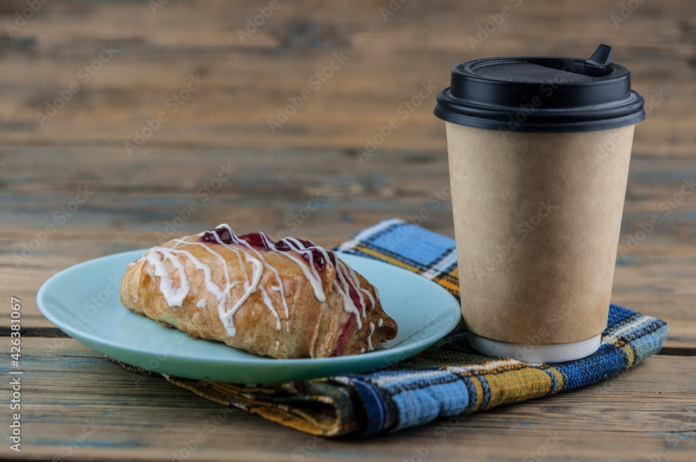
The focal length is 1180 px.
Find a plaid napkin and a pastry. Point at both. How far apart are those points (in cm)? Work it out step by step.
Plaid napkin: at (436, 365), depth ≈ 52.9 cm
Pastry: at (259, 296), depth ≈ 52.8 cm
Difference in the image plane ≈ 8.5 cm
Depth difference = 52.9 − 52.8 = 0.1 cm
Distance = √(difference in the image plane² + depth difference²) = √(8.5² + 0.1²) = 8.5 cm
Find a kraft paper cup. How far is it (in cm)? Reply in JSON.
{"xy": [538, 198], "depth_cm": 51.7}
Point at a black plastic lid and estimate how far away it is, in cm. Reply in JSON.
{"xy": [541, 94], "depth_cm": 50.1}
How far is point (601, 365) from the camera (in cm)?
53.7
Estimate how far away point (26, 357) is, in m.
0.553
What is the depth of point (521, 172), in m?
0.514
